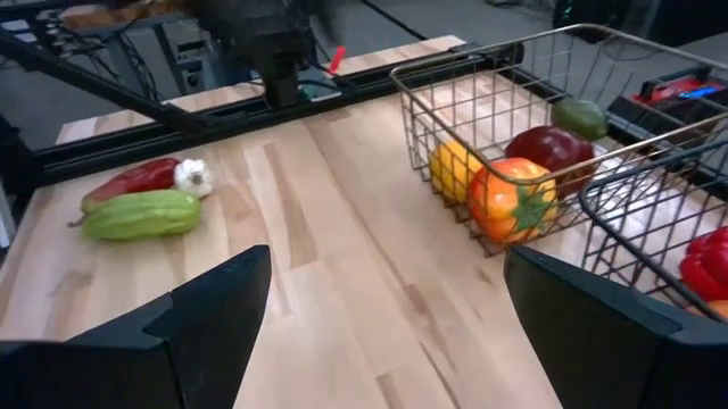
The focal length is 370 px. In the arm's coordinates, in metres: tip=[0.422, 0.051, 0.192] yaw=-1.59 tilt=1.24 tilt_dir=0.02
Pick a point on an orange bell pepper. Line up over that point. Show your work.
Orange bell pepper: at (512, 208)
Where the gripper would land: below the image
Offset right in the image ≈ 0.104 m
Offset up in the image ≈ 0.169 m
Image right, in the arm's axes = (cos(yaw), sin(yaw)) = (cos(-1.59), sin(-1.59)) = (-0.019, -1.000)
Image up, in the arm's axes = (-sin(yaw), cos(yaw)) = (1.000, -0.019)
Move = offset right * image right + offset up * image up = 0.104 * (-0.019, -1.000) + 0.169 * (1.000, -0.019) = (0.167, -0.107) m
Goal = tip + move = (0.422, 0.051) + (0.167, -0.107) = (0.589, -0.056) m
Length of the move = sqrt(0.167^2 + (-0.107)^2) = 0.198 m
Lined up to begin with (within 0.02 m)? 0.198 >= 0.02, so no
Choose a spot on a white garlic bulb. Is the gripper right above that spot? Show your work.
White garlic bulb: at (193, 175)
Where the gripper would land: below the image
Offset right in the image ≈ -0.221 m
Offset up in the image ≈ 0.276 m
Image right, in the arm's axes = (cos(yaw), sin(yaw)) = (cos(-1.59), sin(-1.59)) = (-0.019, -1.000)
Image up, in the arm's axes = (-sin(yaw), cos(yaw)) = (1.000, -0.019)
Move = offset right * image right + offset up * image up = -0.221 * (-0.019, -1.000) + 0.276 * (1.000, -0.019) = (0.280, 0.216) m
Goal = tip + move = (0.422, 0.051) + (0.280, 0.216) = (0.702, 0.267) m
Length of the move = sqrt(0.280^2 + 0.216^2) = 0.354 m
Lined up (within 0.02 m)? 0.354 >= 0.02, so no
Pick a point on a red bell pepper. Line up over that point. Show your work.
Red bell pepper: at (703, 266)
Where the gripper would land: below the image
Offset right in the image ≈ 0.225 m
Offset up in the image ≈ 0.105 m
Image right, in the arm's axes = (cos(yaw), sin(yaw)) = (cos(-1.59), sin(-1.59)) = (-0.019, -1.000)
Image up, in the arm's axes = (-sin(yaw), cos(yaw)) = (1.000, -0.019)
Move = offset right * image right + offset up * image up = 0.225 * (-0.019, -1.000) + 0.105 * (1.000, -0.019) = (0.101, -0.227) m
Goal = tip + move = (0.422, 0.051) + (0.101, -0.227) = (0.523, -0.176) m
Length of the move = sqrt(0.101^2 + (-0.227)^2) = 0.248 m
Lined up to begin with (within 0.02 m)? 0.248 >= 0.02, so no
